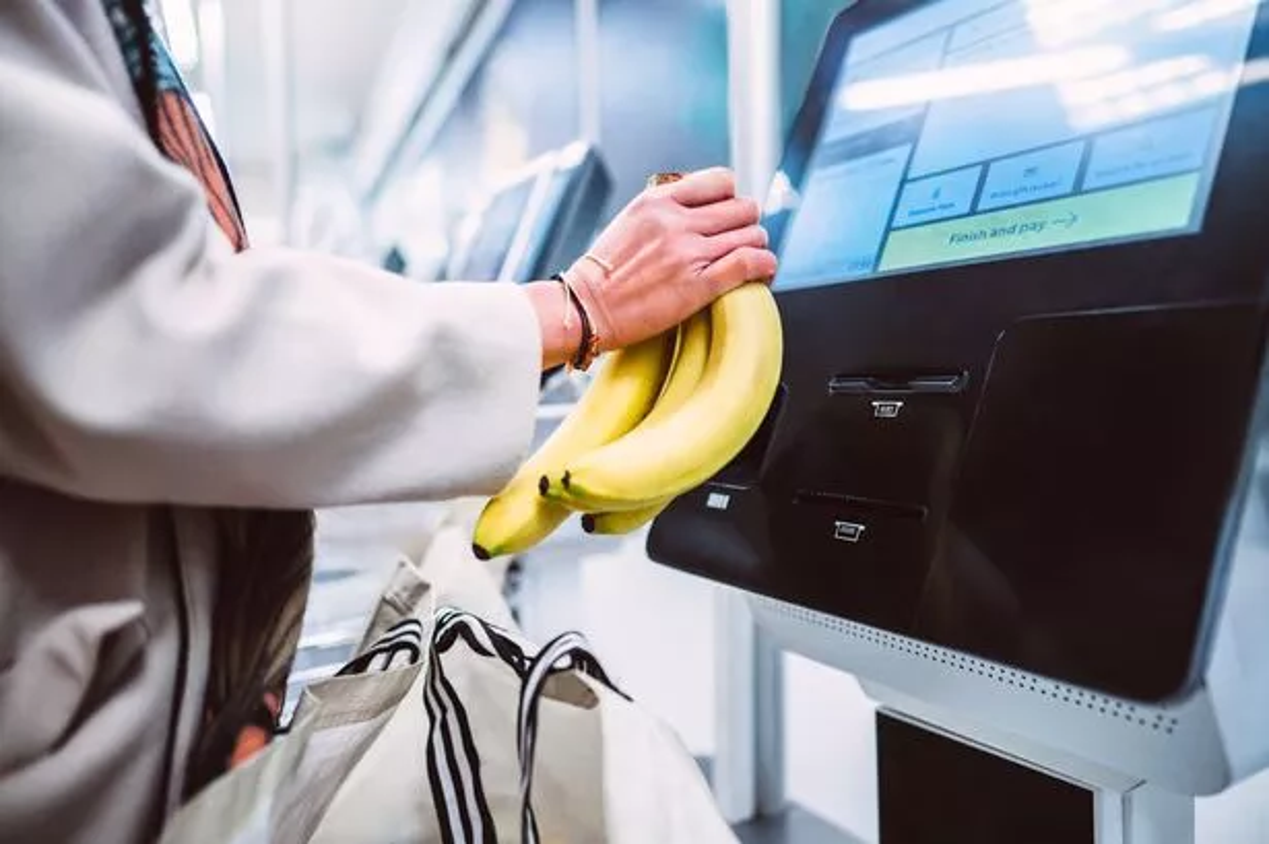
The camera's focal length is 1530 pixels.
Work out how long the bunch of bananas at x=646, y=426 is. Round it.
24 centimeters
Report the longest visible dimension of the thin bracelet at x=587, y=327. Round it.
6 centimeters
How far does the camera sit from the bunch of bananas at x=646, y=426? Round it.
99 centimeters
Seen from the camera, which is farther off, the thin bracelet at x=587, y=327 or the black monitor at x=535, y=219?
The black monitor
